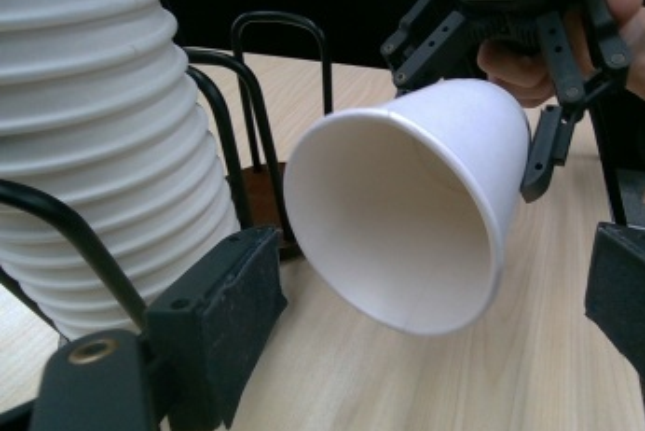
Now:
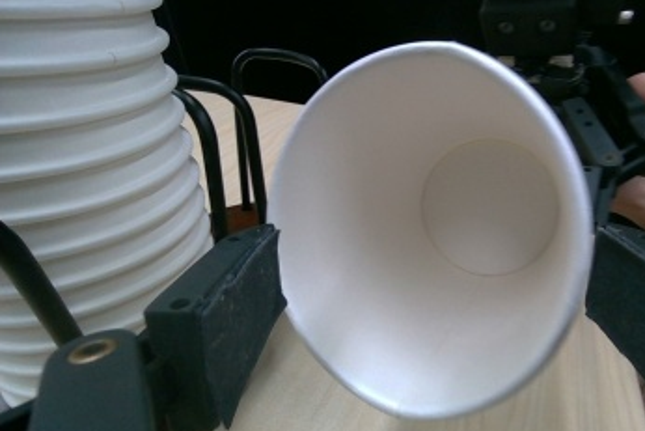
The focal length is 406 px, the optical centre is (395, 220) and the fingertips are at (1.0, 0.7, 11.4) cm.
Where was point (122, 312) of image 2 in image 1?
[163, 274]
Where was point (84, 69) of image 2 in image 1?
[112, 64]
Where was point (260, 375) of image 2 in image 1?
[286, 322]
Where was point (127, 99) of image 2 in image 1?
[149, 86]
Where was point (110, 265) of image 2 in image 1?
[150, 235]
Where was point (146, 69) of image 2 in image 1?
[162, 55]
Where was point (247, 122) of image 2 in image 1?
[251, 88]
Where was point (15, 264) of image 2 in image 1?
[80, 237]
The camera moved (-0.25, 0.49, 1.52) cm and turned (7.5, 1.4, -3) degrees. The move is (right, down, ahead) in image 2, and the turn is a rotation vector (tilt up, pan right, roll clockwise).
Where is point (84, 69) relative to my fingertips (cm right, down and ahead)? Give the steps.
In image 1: (112, 64)
Lens distortion: small
With the camera's turn undone = (112, 64) rotated by (-7.5, -1.4, 3) degrees = (117, 106)
Shift in y = 106 - 69 = 37 px
Pixels from centre = 106 - 220 = -114 px
Depth = (focal length * move down - pixels from centre * move ahead) / shift = (406 * 0.49 - (-114) * 1.52) / 37 = (198.94 - (-173.28)) / 37 = 372.22 / 37 = 10.1 cm
Right of the camera = (x - centre x) * depth / focal length = (84 - 395) * 10.1 / 406 = -7.7 cm
Down from the camera = (y - centre y) * depth / focal length = (69 - 220) * 10.1 / 406 = -3.8 cm
From the fingertips = (right, down, depth) - fingertips = (-7.7, -3.8, 10.1) - (1.0, 0.7, 11.4) = (-8.7, -4.5, -1.3) cm
Would the fingertips close on that exact spot? no
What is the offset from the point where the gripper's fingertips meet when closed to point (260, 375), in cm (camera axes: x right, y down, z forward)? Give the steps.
In image 1: (286, 322)
Lens distortion: small
With the camera's turn undone = (286, 322) rotated by (-7.5, -1.4, 3) degrees = (264, 375)
Shift in x = 264 - 260 = 4 px, too small to triangulate
Estimated depth: about 20.5 cm
Right of the camera = (x - centre x) * depth / focal length = (260 - 395) * 20.5 / 406 = -6.8 cm
Down from the camera = (y - centre y) * depth / focal length = (375 - 220) * 20.5 / 406 = 7.8 cm
From the fingertips = (right, down, depth) - fingertips = (-6.8, 7.8, 20.5) - (1.0, 0.7, 11.4) = (-7.8, 7.1, 9.1) cm
Would the fingertips close on that exact spot? no
